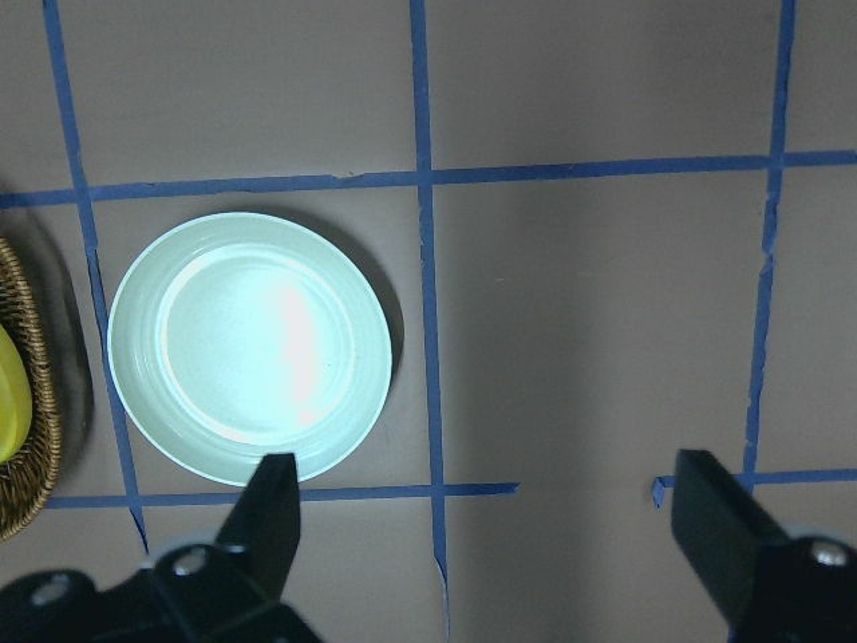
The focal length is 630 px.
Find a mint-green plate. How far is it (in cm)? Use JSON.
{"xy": [248, 334], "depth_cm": 45.2}
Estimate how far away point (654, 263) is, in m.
0.442
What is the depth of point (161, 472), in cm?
48.5
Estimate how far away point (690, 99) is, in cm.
41.4
